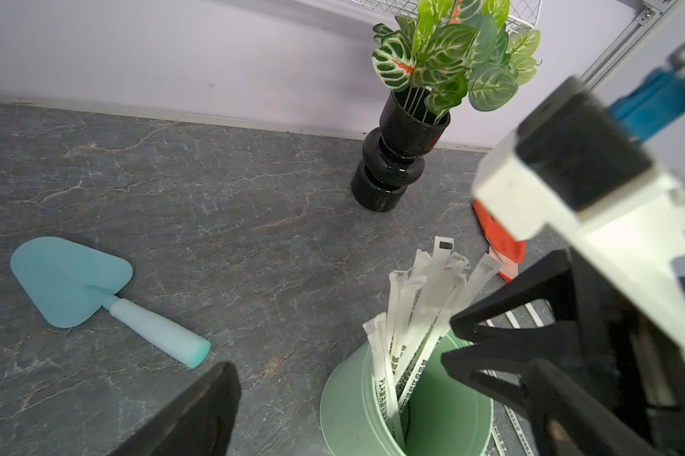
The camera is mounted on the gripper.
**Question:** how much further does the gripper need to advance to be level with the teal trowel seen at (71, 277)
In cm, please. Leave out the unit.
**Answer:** 17.6

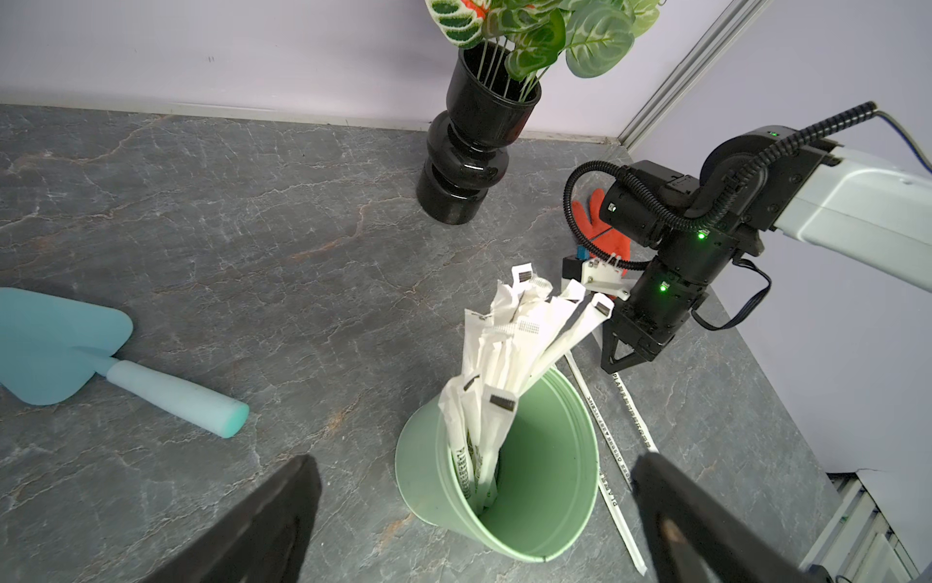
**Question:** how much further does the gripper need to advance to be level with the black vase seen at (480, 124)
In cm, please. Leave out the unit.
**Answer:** 29.5

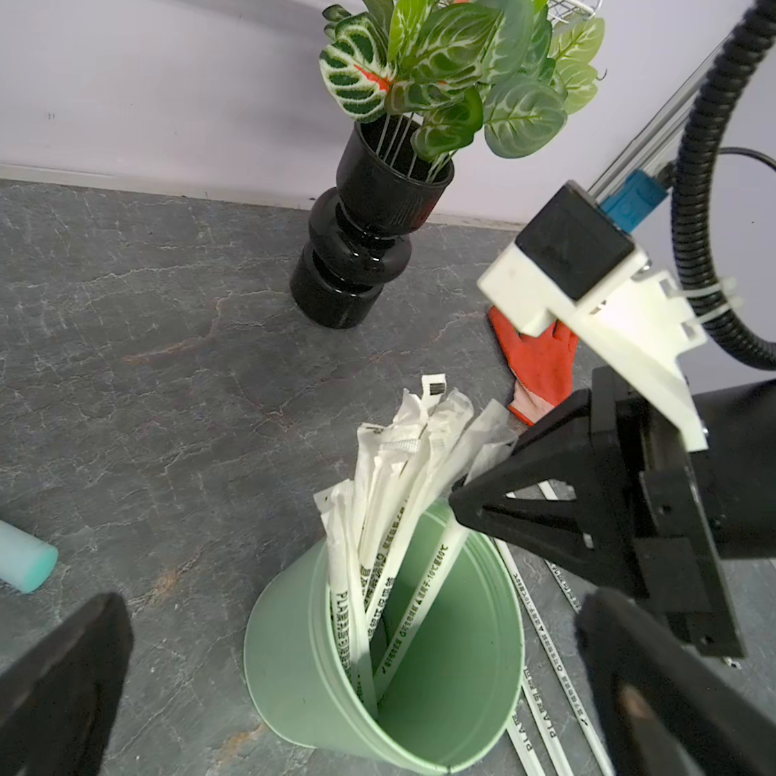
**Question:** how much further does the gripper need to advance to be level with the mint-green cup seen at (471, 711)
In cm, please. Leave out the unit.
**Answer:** 6.6

